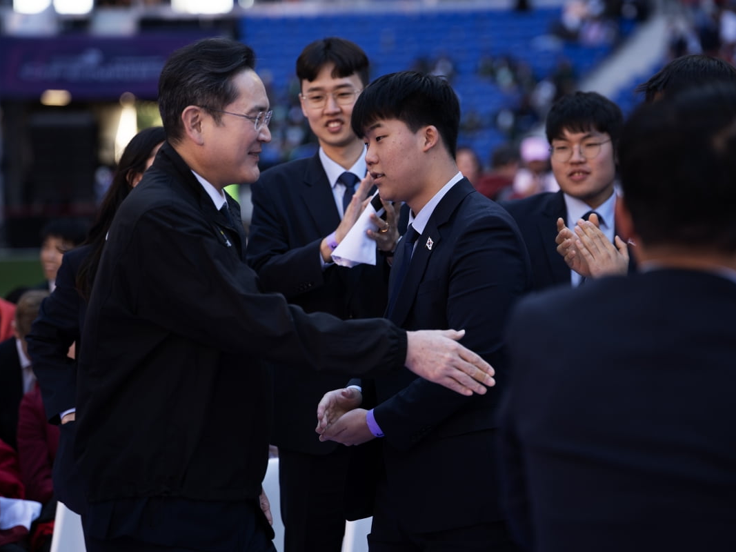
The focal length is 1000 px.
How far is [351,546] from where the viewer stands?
3414mm

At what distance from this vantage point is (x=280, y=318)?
7.11 ft

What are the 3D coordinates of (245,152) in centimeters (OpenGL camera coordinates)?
(-30, 30, -245)

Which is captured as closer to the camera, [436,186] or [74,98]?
[436,186]

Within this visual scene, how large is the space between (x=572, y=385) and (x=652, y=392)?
0.11 m

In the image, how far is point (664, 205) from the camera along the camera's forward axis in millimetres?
1378

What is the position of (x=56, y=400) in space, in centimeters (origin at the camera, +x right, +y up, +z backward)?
(-101, -41, -324)

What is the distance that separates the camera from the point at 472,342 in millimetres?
2390

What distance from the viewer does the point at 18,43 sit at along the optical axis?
904 inches

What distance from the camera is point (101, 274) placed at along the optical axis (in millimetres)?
2273

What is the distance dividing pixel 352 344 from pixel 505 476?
0.63m

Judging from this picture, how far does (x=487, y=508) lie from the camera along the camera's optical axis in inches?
93.9

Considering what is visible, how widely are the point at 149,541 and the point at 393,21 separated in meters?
23.9

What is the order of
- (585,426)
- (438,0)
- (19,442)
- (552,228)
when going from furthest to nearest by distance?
(438,0)
(19,442)
(552,228)
(585,426)

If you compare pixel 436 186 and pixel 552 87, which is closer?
pixel 436 186

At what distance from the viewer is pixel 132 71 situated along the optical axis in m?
23.3

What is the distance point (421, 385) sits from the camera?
242cm

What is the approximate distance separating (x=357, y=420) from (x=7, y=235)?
19.4 metres

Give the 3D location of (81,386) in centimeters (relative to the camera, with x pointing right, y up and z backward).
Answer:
(-66, -25, -231)

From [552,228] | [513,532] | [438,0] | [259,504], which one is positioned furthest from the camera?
[438,0]

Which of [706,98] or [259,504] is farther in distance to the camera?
[259,504]

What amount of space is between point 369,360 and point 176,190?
0.61m

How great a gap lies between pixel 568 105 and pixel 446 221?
1462 mm
